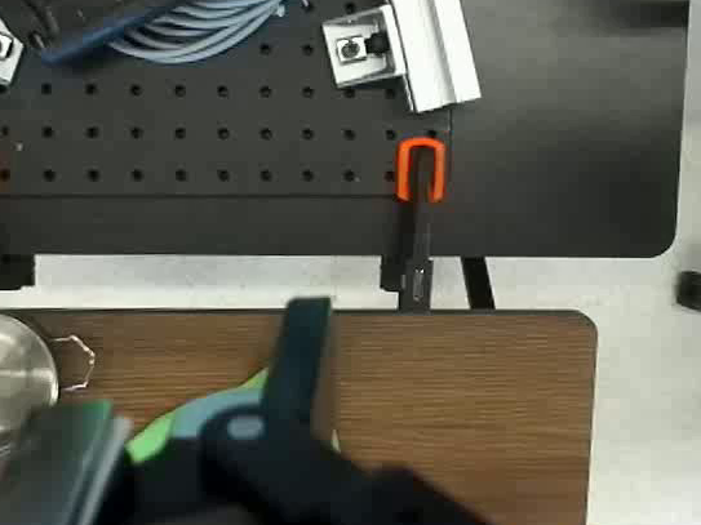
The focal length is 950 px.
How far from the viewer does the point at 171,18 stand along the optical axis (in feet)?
1.879

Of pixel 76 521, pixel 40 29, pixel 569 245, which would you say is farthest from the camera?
pixel 569 245

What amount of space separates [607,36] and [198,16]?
10.25 inches

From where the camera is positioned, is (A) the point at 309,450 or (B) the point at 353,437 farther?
(B) the point at 353,437

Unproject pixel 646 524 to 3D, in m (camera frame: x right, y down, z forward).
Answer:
(0.464, 0.411, 1.462)

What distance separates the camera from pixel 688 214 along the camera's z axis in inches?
55.49

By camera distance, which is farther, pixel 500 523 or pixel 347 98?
pixel 500 523

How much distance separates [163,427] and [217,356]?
0.061 metres

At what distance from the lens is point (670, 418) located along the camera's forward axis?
4.713 ft

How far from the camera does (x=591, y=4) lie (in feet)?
1.965

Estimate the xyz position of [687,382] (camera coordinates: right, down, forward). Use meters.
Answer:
(0.520, 0.186, 1.427)

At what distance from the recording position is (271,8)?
22.64 inches

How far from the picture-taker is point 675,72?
609 mm

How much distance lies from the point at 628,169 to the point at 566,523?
275mm

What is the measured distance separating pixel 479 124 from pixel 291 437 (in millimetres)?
515

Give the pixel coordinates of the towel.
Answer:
[155,439]

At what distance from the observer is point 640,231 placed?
0.627 meters

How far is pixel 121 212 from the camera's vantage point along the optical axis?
602mm
